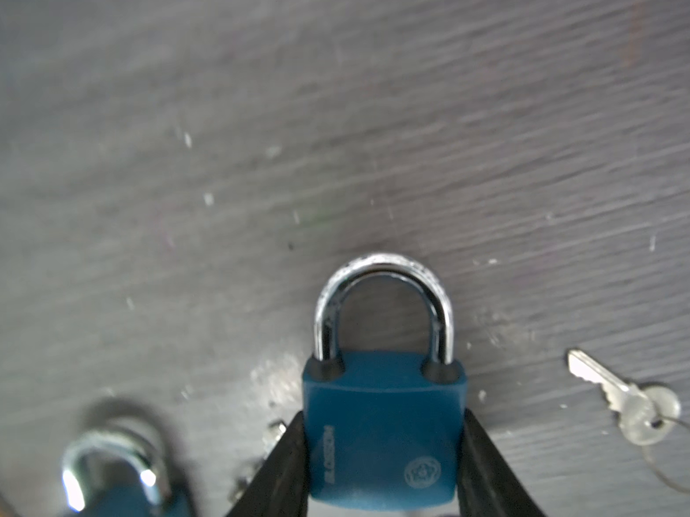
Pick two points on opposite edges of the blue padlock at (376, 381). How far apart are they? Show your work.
True span ≈ 4.4 cm
Edge pixels: (303, 381), (466, 381)
Apparent span = 466 - 303 = 163 px
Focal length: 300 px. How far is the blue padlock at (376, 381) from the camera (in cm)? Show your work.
Distance from the camera = focal length · true span / apparent span = 300 · 4.4 / 163 = 8.1 cm
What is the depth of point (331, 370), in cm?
8.0
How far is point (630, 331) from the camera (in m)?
0.088
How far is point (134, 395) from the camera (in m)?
0.096
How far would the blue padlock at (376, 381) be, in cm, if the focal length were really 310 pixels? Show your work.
Distance from the camera = focal length · true span / apparent span = 310 · 4.4 / 163 = 8.4 cm
